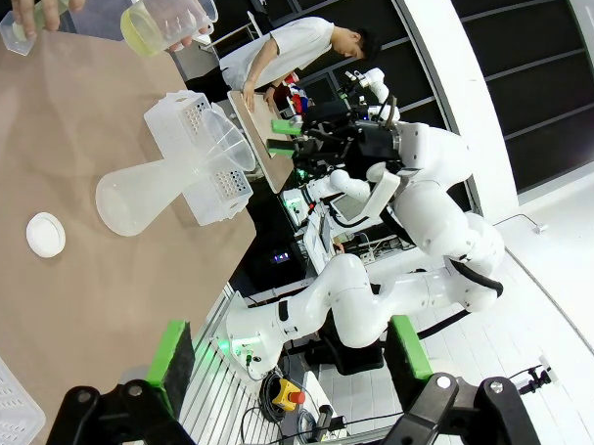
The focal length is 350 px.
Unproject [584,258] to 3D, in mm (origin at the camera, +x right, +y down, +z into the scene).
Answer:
(3171, 381, 2956)

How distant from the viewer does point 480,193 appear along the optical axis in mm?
4622

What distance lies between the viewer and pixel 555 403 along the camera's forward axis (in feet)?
6.069

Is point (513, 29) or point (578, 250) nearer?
point (578, 250)

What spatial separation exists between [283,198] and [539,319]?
8.746 feet

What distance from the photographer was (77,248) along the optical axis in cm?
39.4

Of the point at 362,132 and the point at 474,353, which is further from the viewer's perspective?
the point at 474,353

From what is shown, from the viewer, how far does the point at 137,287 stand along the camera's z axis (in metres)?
0.481

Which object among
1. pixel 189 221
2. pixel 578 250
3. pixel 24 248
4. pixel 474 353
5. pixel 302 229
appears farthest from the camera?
pixel 578 250

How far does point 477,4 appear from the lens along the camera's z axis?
12.716 feet

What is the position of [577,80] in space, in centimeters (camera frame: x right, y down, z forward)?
(440.0, -223.6, 393.8)

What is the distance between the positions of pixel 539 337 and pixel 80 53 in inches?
137.55

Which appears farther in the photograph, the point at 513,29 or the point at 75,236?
the point at 513,29

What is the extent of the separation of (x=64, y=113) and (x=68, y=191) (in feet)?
0.432

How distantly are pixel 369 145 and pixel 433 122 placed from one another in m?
4.872

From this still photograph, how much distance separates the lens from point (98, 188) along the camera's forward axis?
1.530ft

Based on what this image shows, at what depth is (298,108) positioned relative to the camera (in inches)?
158.80

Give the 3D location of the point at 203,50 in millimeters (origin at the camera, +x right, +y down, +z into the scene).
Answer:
(-1224, -2268, 4163)

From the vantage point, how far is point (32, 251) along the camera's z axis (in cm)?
32.2

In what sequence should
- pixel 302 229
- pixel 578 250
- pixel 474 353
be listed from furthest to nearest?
pixel 578 250 → pixel 474 353 → pixel 302 229

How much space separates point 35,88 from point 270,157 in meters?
1.648

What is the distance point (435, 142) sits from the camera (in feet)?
1.677

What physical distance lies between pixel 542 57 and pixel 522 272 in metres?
3.277
